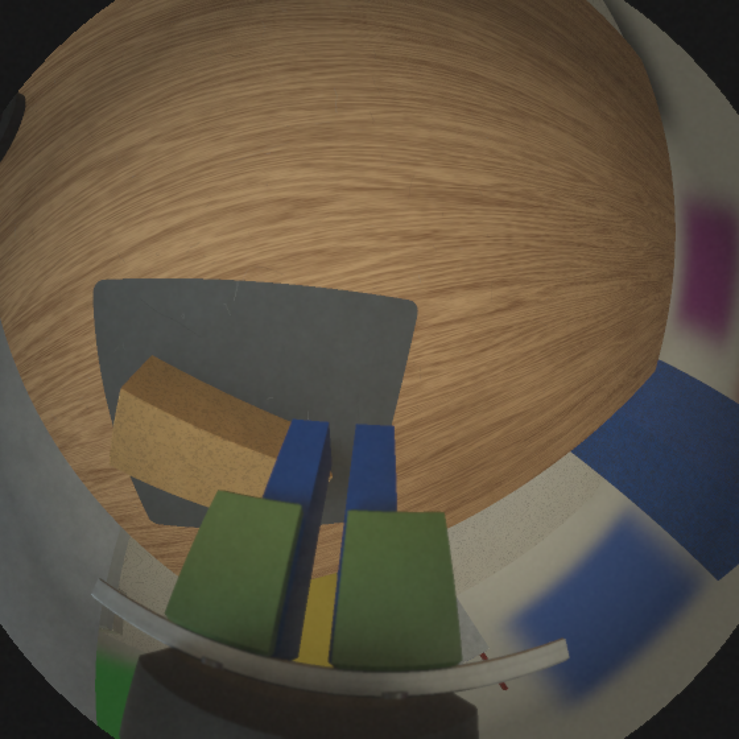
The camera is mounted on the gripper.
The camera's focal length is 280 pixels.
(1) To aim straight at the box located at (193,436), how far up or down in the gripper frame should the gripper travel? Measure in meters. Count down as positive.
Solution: 0.032
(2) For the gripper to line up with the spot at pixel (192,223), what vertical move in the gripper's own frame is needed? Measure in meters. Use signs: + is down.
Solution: -0.089
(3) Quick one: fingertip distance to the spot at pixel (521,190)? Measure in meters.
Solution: 0.286
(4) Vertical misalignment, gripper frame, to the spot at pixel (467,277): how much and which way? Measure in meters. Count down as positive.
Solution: -0.033
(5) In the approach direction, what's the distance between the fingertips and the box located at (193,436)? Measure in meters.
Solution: 0.026
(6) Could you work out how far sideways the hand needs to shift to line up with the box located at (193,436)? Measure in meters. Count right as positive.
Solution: -0.099
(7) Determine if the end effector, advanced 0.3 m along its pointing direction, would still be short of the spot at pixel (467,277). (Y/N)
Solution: N.
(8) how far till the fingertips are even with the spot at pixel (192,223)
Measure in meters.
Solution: 0.094
